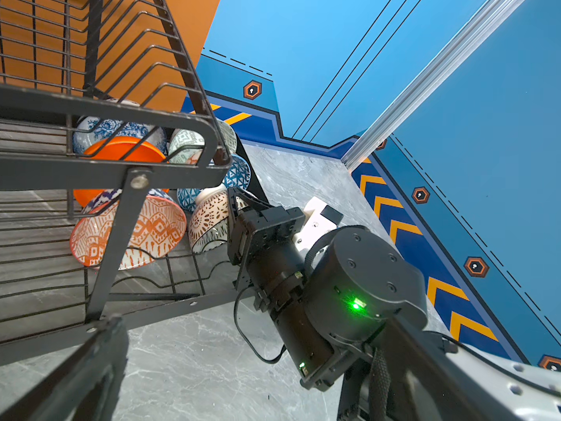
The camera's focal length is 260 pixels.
How far forward, along the gripper's axis, is the white lattice-patterned bowl at (210, 219) from the tips of the jaws, in cm? Leave out the unit. 21.0
sideways move needed to align with the white lattice-patterned bowl at (210, 219), in cm? 5.5 left
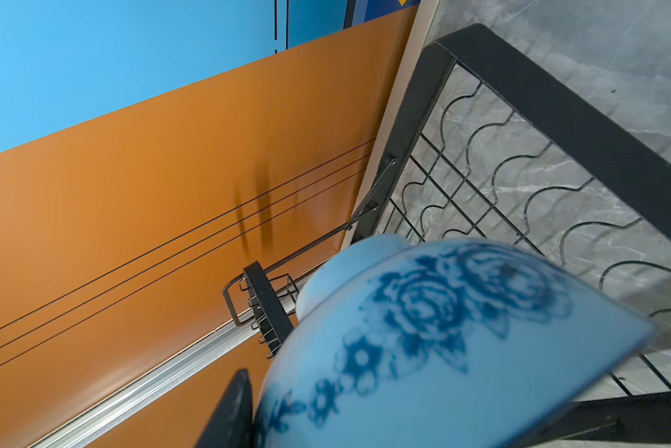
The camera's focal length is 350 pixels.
sideways move needed to align with the blue-white floral bowl at (434, 371), in cm? 2.4 right
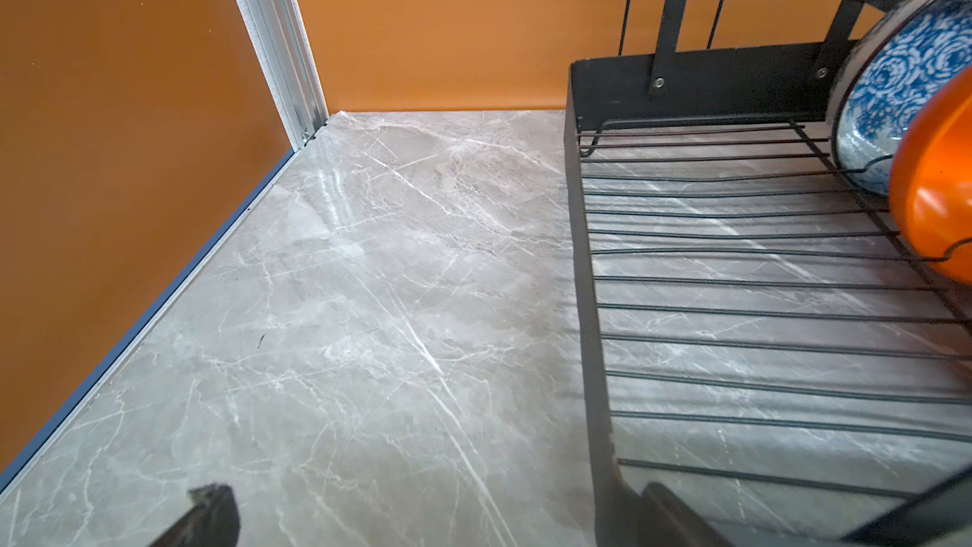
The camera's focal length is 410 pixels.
sideways move needed to align with the floral bowl at (917, 72), in cm? 24.0 right
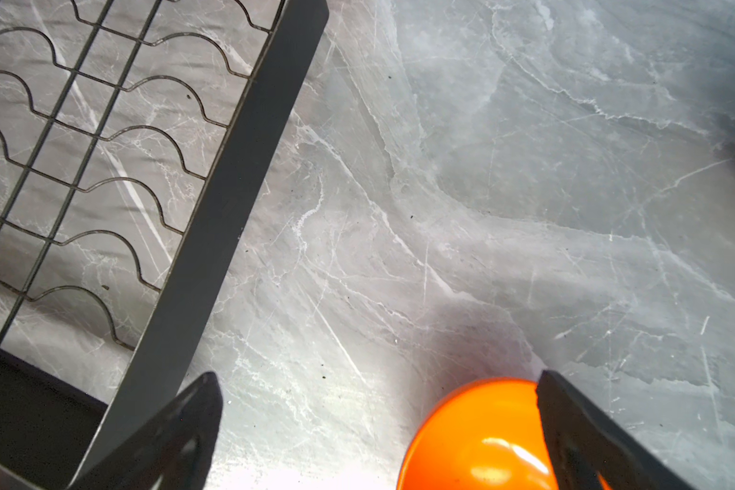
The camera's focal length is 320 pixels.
sideways move needed to align with the orange bowl at (486, 443), in cm? 6.1 right
